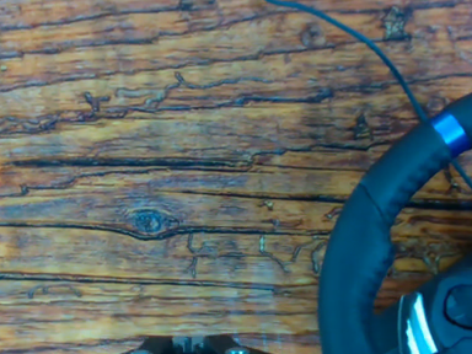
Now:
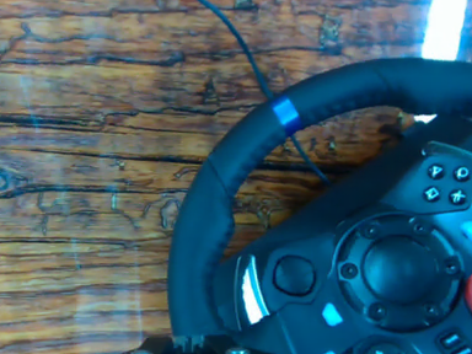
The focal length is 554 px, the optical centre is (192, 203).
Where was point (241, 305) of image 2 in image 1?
[407, 349]
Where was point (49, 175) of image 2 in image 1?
[199, 216]
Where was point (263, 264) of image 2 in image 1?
[431, 297]
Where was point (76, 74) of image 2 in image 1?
[225, 116]
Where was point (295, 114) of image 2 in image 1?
[460, 131]
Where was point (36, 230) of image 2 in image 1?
[186, 272]
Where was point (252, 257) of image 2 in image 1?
[418, 295]
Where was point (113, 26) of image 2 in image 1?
[260, 68]
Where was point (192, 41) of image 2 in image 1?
[340, 76]
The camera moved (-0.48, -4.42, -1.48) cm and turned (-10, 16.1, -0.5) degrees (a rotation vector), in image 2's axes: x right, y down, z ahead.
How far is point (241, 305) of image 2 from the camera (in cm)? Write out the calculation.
Match in image 1: (407, 349)
Lens distortion: small
With the camera's turn undone = (407, 349) rotated by (10, -16.1, 0.5) degrees = (237, 244)
Parallax in y = 244 - 305 = -61 px
Pixels from centre = 244 - 203 = 41 px
Depth = (focal length * move down - pixels from centre * move ahead) / parallax = (554 * (-4.42) - 41 * (-1.48)) / (-61) = (-2448.68 - (-60.68)) / (-61) = -2388 / (-61) = 39.1 cm
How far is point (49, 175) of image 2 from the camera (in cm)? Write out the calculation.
Match in image 1: (199, 216)
Lens distortion: small
With the camera's turn undone = (199, 216) rotated by (10, -16.1, 0.5) degrees = (39, 116)
Parallax in y = 116 - 175 = -59 px
Pixels from centre = 116 - 203 = -87 px
Depth = (focal length * move down - pixels from centre * move ahead) / parallax = (554 * (-4.42) - (-87) * (-1.48)) / (-59) = (-2448.68 - 128.76) / (-59) = -2577.44 / (-59) = 43.7 cm
